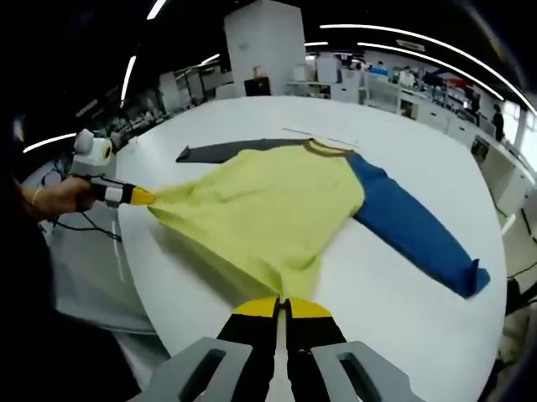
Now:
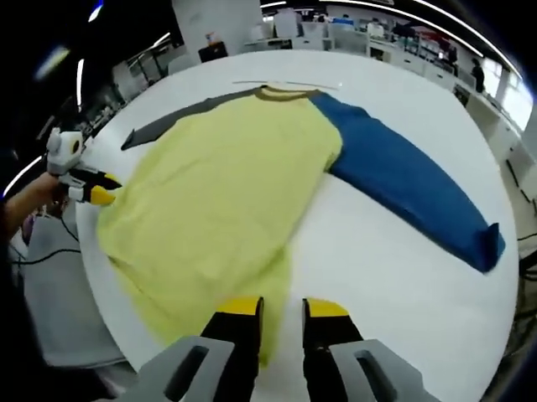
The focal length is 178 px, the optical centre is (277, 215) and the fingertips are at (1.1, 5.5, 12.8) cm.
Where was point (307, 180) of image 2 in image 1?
[334, 221]
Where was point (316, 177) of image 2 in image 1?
[342, 220]
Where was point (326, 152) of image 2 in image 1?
[352, 202]
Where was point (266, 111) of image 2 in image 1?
[310, 162]
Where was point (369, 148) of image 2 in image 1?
[383, 203]
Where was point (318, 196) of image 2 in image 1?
[341, 233]
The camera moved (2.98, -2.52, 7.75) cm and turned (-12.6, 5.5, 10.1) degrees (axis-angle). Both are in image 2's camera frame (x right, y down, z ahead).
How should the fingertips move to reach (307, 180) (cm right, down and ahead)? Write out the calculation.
Match in image 1: (334, 221)
Lens distortion: too large to triangulate
Estimated depth: about 17.6 cm
Right of the camera = (x - centre x) * depth / focal length = (307 - 277) * 17.6 / 178 = 3.0 cm
Down from the camera = (y - centre y) * depth / focal length = (180 - 215) * 17.6 / 178 = -3.5 cm
Offset = (right, down, depth) - fingertips = (3.0, -3.5, 17.6) - (1.1, 5.5, 12.8) = (1.9, -9.0, 4.8) cm
Between the fingers? no
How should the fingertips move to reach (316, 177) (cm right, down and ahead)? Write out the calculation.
Match in image 1: (342, 220)
Lens distortion: small
Without the rotation = (342, 220) rotated by (12.6, -5.5, -10.1) degrees = (321, 171)
Parallax in y = 171 - 177 = -6 px, too small to triangulate
Estimated depth: about 17.5 cm
Right of the camera: about 3.9 cm
Down from the camera: about -3.9 cm
Offset = (right, down, depth) - fingertips = (3.9, -3.9, 17.5) - (1.1, 5.5, 12.8) = (2.8, -9.4, 4.7) cm
Between the fingers? no
